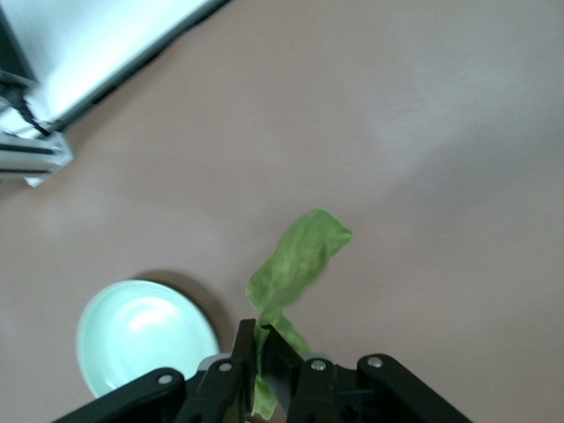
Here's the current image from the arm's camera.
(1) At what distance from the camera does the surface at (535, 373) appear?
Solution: about 36.2 centimeters
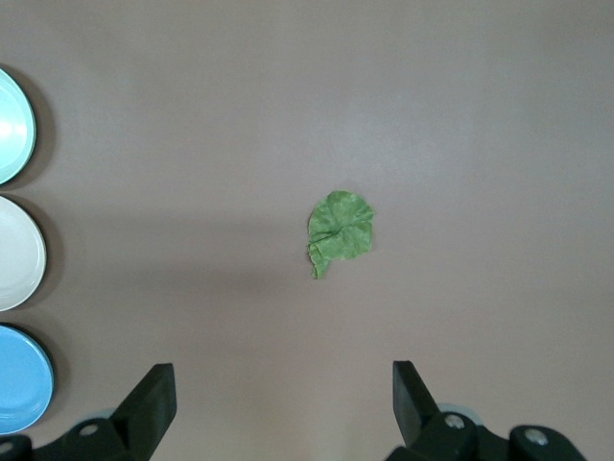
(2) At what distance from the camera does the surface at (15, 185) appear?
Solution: about 59.6 centimeters
